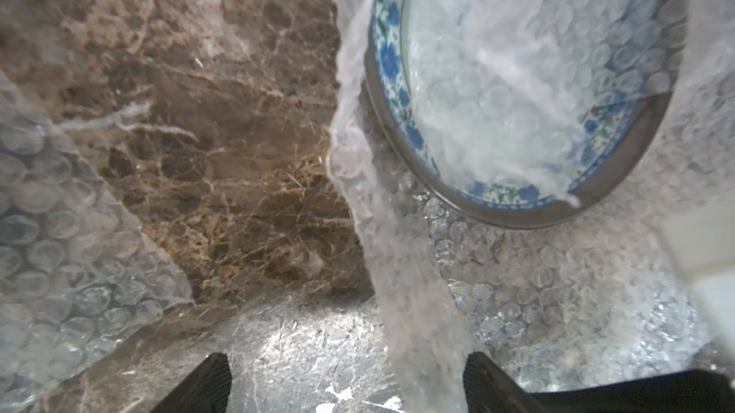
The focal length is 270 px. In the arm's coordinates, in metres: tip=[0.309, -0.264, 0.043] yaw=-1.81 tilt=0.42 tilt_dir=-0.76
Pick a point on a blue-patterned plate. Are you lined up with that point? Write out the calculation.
Blue-patterned plate: pixel (393, 56)
Spot straight below the gripper: (331, 324)
Gap right in the picture ≈ 0.024 m
Gap up in the picture ≈ 0.108 m
Picture right, in the arm's axes = (cos(yaw), sin(yaw)) = (cos(-1.81), sin(-1.81)) = (-0.237, -0.972)
Picture up, in the arm's axes = (-sin(yaw), cos(yaw)) = (0.972, -0.237)
Move = gap right · picture right + gap up · picture up = 0.024 · (-0.237, -0.972) + 0.108 · (0.972, -0.237) = (0.099, -0.049) m
New position = tip + move = (0.309, -0.264) + (0.099, -0.049) = (0.408, -0.313) m
Length of the move = √(0.099² + (-0.049)²) = 0.110 m
Lined up (within 0.02 m)? 0.110 ≥ 0.02, so no
